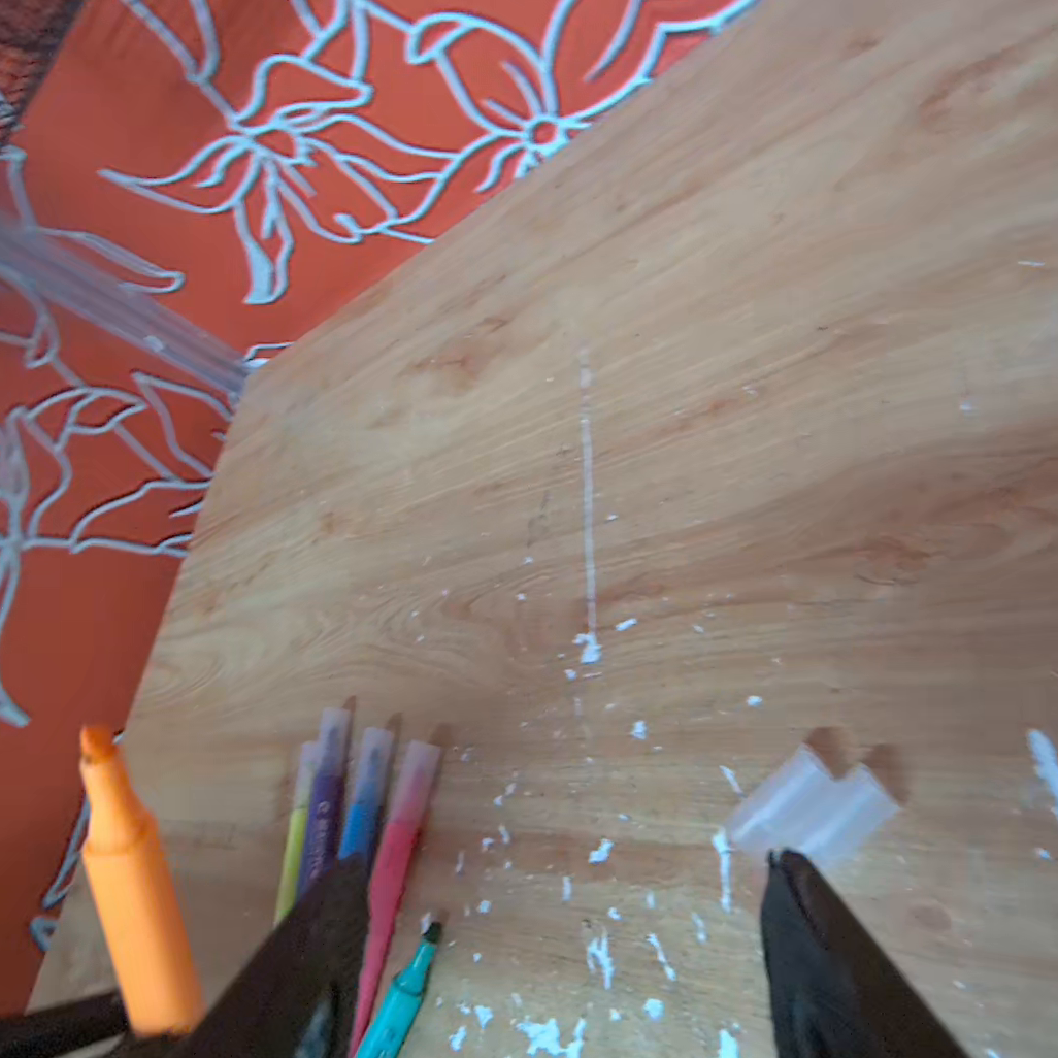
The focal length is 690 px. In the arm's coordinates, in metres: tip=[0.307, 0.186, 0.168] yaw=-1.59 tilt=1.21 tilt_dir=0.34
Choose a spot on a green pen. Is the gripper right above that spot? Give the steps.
Green pen: pixel (396, 1010)
Going straight down, the gripper lands at: (942, 944)
Gap right in the picture: about -0.217 m
Gap up in the picture: about -0.013 m
Picture right, in the arm's axes = (cos(yaw), sin(yaw)) = (cos(-1.59), sin(-1.59)) = (-0.019, -1.000)
Picture up, in the arm's axes = (-sin(yaw), cos(yaw)) = (1.000, -0.019)
Move = gap right * picture right + gap up * picture up = -0.217 * (-0.019, -1.000) + (-0.013) * (1.000, -0.019) = (-0.009, 0.217) m
Goal = tip + move = (0.307, 0.186) + (-0.009, 0.217) = (0.298, 0.403) m
Distance to move = sqrt((-0.009)^2 + 0.217^2) = 0.217 m
Lined up (within 0.02 m)? 0.217 >= 0.02, so no
